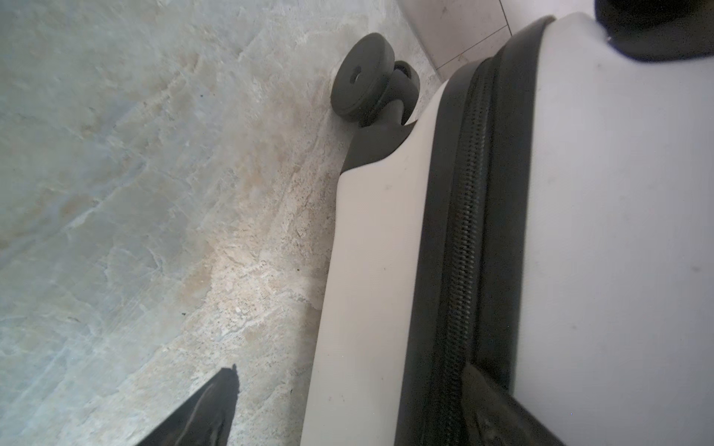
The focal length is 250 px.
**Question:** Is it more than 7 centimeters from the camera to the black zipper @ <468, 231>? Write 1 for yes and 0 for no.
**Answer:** 1

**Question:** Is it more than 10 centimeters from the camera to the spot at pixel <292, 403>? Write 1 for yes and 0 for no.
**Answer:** 1

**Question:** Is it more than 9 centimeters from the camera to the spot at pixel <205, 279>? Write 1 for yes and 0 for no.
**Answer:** 1

